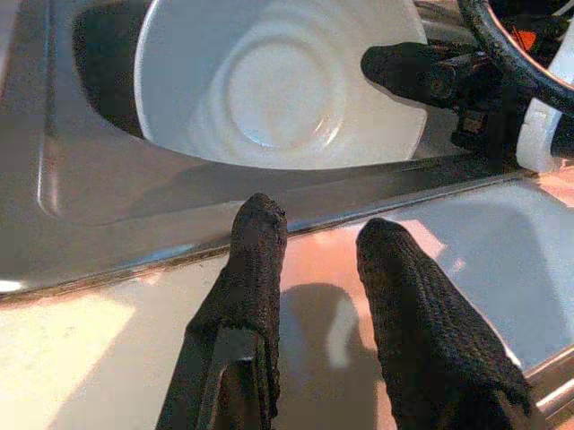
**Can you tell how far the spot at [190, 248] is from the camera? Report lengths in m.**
It's 0.115 metres away.

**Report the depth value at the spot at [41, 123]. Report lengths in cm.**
It's roughly 14.1 centimetres from the lens.

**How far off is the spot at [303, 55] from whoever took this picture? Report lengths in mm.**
Roughly 193 millimetres.

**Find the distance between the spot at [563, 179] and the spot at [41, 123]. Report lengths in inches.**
Estimated: 10.4 inches.

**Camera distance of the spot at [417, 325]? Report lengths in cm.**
Roughly 6.6 centimetres from the viewpoint.

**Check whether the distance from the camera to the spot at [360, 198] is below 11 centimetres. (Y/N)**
N

